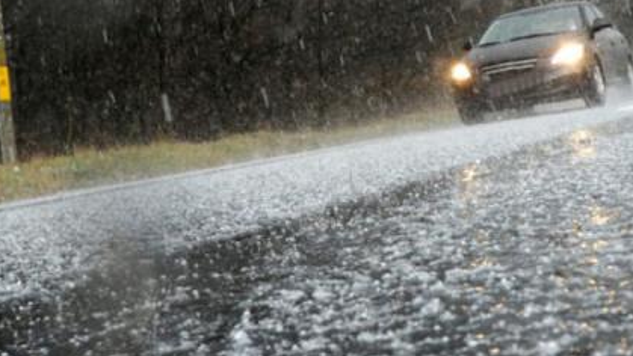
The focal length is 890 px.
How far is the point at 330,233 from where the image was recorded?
127 inches

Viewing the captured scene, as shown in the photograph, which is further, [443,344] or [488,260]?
[488,260]

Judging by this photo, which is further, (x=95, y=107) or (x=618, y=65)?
(x=95, y=107)

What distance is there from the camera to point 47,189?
33.8ft

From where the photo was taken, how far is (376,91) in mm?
24236

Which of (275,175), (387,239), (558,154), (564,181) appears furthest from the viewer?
(275,175)

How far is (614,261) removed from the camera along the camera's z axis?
2.04 metres

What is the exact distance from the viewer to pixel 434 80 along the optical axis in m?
25.9

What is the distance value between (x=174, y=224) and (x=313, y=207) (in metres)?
0.70

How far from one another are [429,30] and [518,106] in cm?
1479

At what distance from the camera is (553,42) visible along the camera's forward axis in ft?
38.6

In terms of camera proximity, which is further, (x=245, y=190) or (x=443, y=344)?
(x=245, y=190)

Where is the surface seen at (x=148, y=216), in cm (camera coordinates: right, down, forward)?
(-94, 22, 492)

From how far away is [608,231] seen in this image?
2471 mm

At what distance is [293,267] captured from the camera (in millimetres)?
2572

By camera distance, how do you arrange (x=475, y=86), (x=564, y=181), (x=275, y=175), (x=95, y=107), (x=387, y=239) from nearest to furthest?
(x=387, y=239), (x=564, y=181), (x=275, y=175), (x=475, y=86), (x=95, y=107)

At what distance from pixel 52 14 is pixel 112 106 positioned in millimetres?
2565

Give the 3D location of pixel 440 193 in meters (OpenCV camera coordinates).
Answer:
(0.54, 0.07, 3.99)

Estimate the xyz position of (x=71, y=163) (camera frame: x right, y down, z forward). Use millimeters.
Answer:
(-3327, -195, 11826)

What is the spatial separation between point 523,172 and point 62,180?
25.1 ft

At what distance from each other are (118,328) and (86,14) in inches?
777

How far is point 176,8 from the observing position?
848 inches

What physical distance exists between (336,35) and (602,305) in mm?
22440
